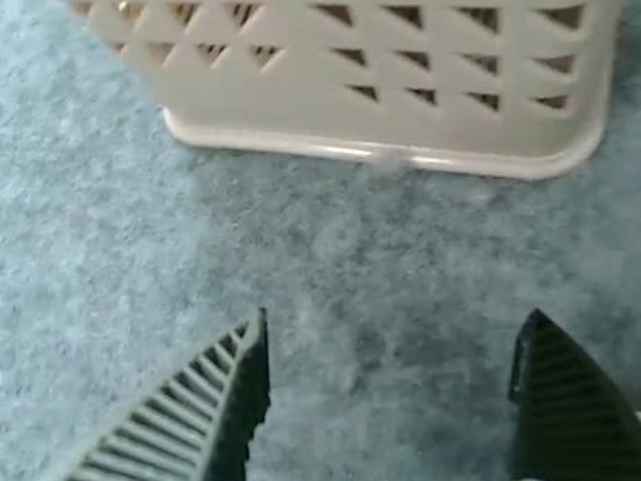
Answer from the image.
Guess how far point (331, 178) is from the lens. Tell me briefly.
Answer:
I'd estimate 19.7 cm.
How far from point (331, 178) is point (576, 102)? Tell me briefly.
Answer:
I'd say 7.6 cm.
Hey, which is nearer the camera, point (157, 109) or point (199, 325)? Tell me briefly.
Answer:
Pretty sure it's point (199, 325).
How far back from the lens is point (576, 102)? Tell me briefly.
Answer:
Somewhere near 15.1 cm.
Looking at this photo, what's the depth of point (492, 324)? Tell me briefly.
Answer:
About 16.8 cm.
